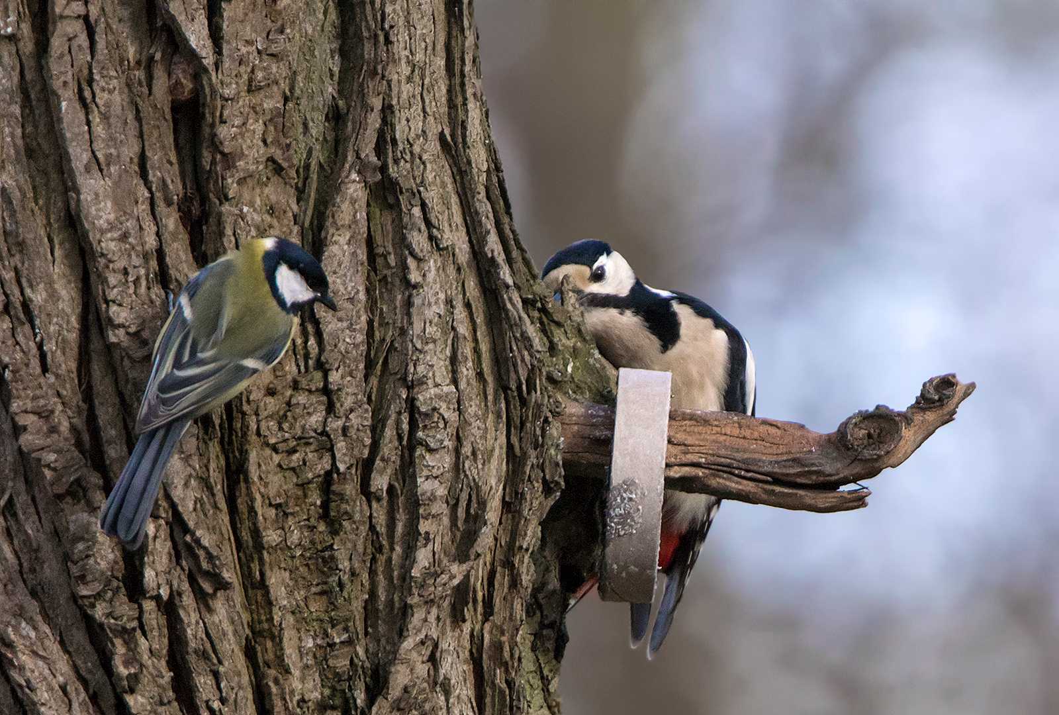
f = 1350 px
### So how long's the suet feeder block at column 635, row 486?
Approximately 4.3 inches.

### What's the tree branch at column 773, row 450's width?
Approximately 1.5 inches.

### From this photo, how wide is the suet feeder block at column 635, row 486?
Approximately 1.0 inches.

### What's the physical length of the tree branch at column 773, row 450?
Approximately 7.3 inches.

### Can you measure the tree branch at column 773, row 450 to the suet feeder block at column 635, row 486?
Approximately 2.7 inches.

